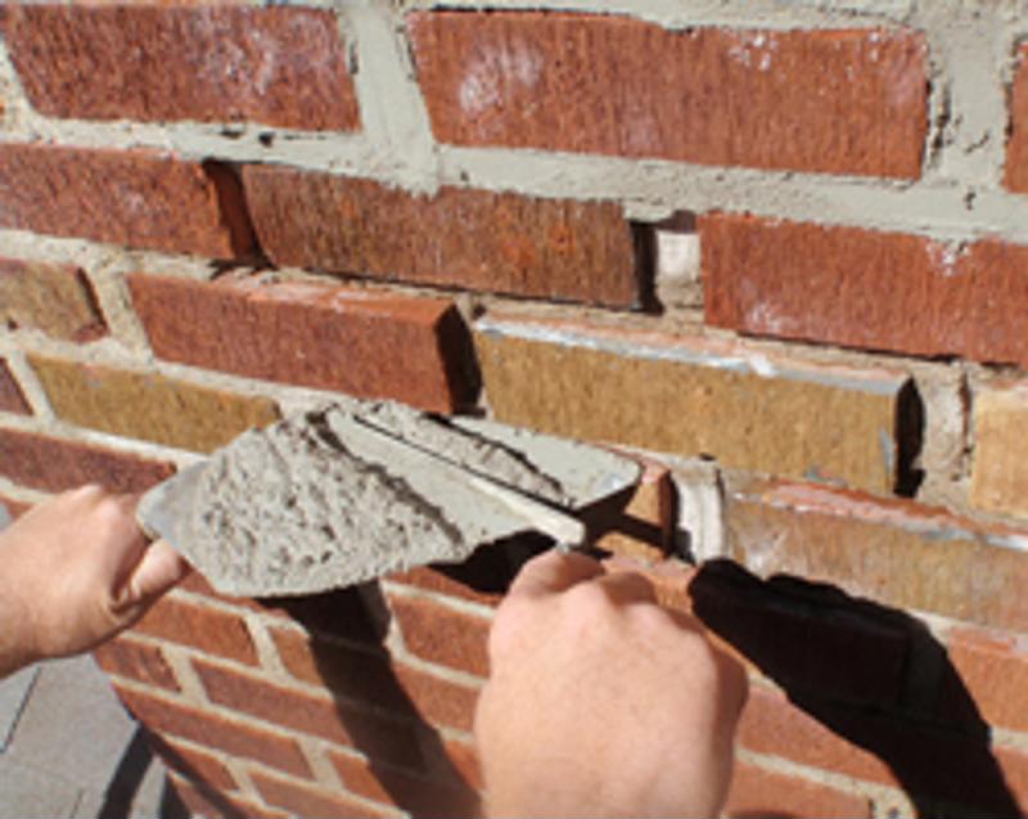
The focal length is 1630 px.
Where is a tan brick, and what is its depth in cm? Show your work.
Pixel: (695, 401)
Opposite edges: (479, 359), (896, 440)
Size in pixels = sqrt((896 - 479)**2 + (440 - 359)**2) = 425 px
Actual size ~ 18.5 cm
Distance from the camera = focal length * actual size / size in pixels = 1630 * 18.5 / 425 = 71.0 cm
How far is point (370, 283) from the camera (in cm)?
75.9
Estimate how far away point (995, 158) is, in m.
0.597
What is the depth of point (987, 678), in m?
0.745
